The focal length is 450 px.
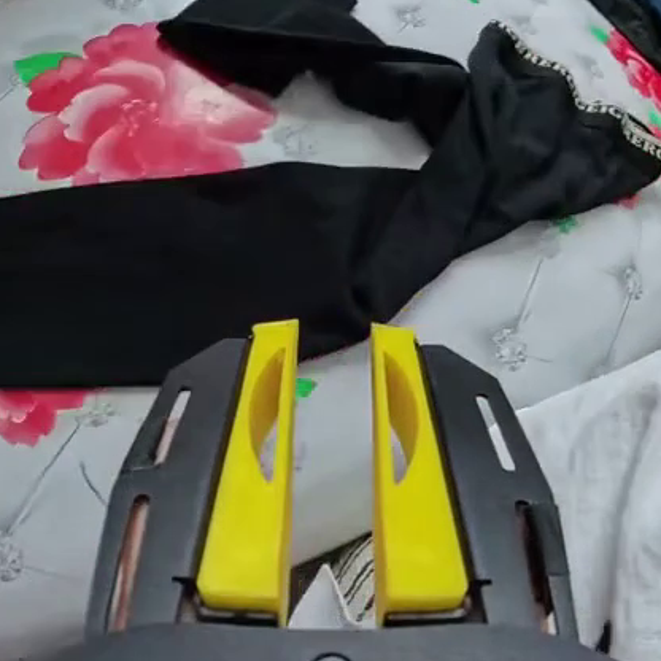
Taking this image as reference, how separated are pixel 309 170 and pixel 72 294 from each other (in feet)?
0.602

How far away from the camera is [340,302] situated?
0.961 feet

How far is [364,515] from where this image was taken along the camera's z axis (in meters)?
0.270

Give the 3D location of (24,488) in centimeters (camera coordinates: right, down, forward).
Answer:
(-18.1, 9.3, 21.8)

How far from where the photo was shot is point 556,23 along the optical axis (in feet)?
1.589

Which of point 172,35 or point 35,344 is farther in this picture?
point 172,35

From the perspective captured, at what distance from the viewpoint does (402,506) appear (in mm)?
75

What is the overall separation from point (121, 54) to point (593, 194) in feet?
1.456

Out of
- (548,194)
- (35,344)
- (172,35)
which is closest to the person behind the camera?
(35,344)

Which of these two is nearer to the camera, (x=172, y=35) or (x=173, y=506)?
(x=173, y=506)

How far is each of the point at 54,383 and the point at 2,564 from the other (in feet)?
0.387

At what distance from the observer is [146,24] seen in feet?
1.025

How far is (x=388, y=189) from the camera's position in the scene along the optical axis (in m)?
0.326

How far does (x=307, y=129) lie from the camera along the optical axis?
1.056ft

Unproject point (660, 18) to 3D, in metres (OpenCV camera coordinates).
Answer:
(0.555, -0.526, 0.513)

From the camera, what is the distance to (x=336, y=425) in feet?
0.903

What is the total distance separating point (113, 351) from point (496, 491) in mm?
240

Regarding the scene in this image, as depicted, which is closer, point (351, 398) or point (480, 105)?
point (351, 398)

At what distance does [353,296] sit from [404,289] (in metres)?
0.037

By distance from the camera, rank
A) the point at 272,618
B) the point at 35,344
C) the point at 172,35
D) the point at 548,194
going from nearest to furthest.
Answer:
1. the point at 272,618
2. the point at 35,344
3. the point at 172,35
4. the point at 548,194

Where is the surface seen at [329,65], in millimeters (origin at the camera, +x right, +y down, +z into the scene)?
(-1, -211, 321)

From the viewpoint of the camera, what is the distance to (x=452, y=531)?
0.070 meters

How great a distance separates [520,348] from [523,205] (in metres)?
0.125
